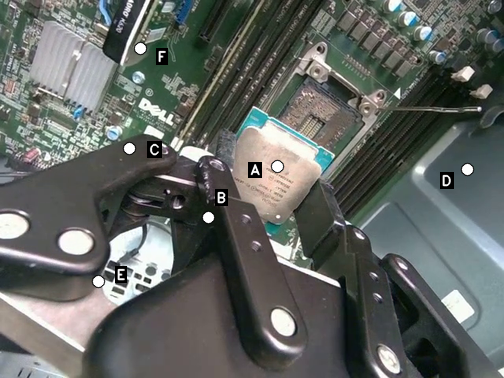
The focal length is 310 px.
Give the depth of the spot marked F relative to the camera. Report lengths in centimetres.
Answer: 16.1
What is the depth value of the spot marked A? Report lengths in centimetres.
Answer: 14.3
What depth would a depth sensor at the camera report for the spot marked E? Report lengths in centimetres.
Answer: 6.4
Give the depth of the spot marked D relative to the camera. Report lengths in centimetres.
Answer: 21.5
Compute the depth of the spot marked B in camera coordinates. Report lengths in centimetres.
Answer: 9.2
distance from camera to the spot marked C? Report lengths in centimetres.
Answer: 9.5
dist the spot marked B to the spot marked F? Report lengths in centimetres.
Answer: 11.6
